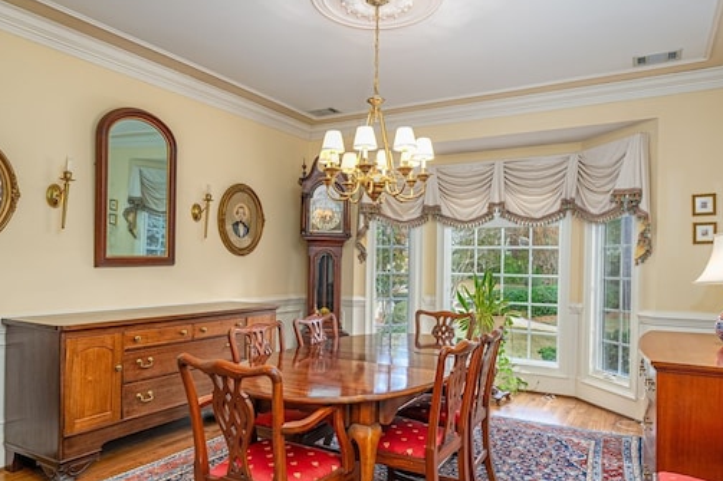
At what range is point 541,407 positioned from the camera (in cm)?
454

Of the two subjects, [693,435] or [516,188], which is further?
[516,188]

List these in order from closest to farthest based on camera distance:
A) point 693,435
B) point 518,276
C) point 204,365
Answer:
1. point 204,365
2. point 693,435
3. point 518,276

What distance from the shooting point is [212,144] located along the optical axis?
4.56 m

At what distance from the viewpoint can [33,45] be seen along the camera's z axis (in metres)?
3.33

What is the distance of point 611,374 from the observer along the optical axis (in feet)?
14.8

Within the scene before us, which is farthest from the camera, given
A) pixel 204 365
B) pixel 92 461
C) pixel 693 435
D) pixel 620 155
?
pixel 620 155

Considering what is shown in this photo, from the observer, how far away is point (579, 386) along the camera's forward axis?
4.81m

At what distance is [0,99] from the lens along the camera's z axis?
3170 millimetres

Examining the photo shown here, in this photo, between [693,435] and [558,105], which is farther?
[558,105]

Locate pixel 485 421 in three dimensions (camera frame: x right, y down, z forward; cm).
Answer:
(70, 103, 291)

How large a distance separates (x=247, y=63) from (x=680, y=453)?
3.61m

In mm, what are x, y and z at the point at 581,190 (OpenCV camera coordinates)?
(1946, -441, 4634)

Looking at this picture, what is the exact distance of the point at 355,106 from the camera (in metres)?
5.02

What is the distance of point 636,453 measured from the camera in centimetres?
338

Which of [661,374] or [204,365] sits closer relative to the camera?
[204,365]

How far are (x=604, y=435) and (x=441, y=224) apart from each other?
254 cm

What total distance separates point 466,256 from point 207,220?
103 inches

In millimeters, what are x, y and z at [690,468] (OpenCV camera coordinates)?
(1433, 995, 2218)

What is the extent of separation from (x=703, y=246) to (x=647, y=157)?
80cm

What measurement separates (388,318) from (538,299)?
5.14 ft

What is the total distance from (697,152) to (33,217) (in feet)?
15.2

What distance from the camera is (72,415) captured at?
9.57 feet
